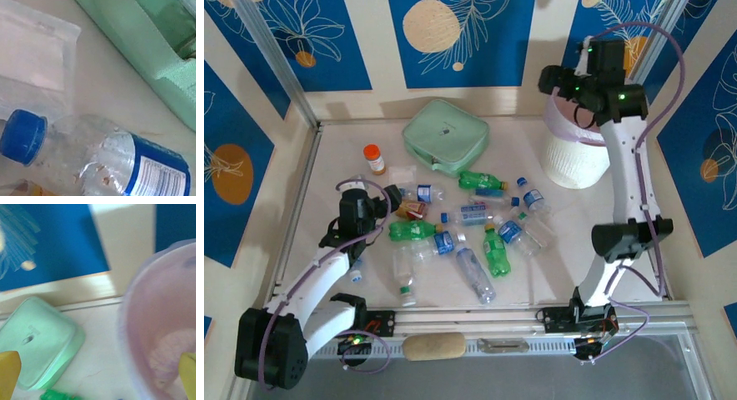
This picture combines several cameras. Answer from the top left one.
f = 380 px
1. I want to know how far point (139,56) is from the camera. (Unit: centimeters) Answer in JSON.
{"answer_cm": 32}
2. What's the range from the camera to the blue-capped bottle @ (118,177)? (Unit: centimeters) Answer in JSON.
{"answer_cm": 22}
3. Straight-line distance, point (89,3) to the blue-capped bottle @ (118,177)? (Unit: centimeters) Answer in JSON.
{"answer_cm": 17}
